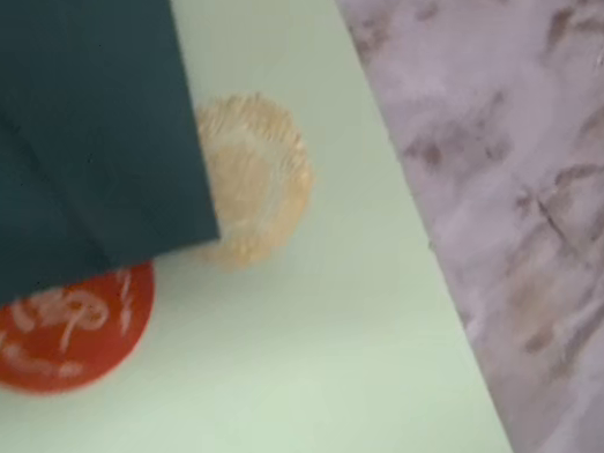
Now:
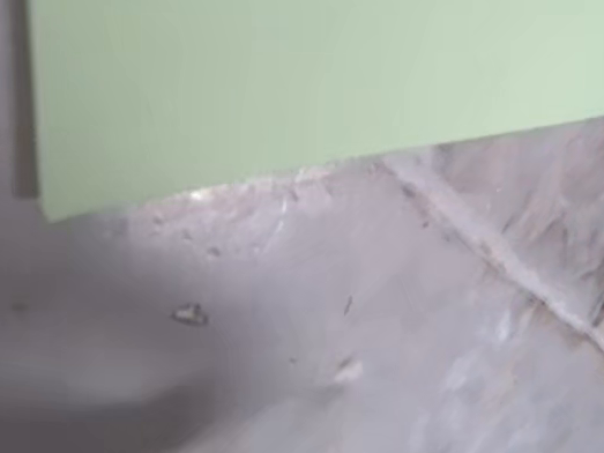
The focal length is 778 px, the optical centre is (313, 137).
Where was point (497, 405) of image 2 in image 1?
out of view
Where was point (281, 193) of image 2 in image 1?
out of view
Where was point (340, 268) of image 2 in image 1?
out of view
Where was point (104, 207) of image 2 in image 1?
out of view
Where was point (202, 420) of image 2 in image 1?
out of view
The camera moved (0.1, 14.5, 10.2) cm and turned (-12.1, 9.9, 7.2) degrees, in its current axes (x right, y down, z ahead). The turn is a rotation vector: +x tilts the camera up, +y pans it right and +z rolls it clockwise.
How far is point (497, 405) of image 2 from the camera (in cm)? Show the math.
Match in image 1: out of view, so can't triangulate
Depth by eye ≈ 14.4 cm
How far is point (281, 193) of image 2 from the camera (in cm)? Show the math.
Match in image 1: out of view, so can't triangulate
Depth by eye ≈ 10.4 cm
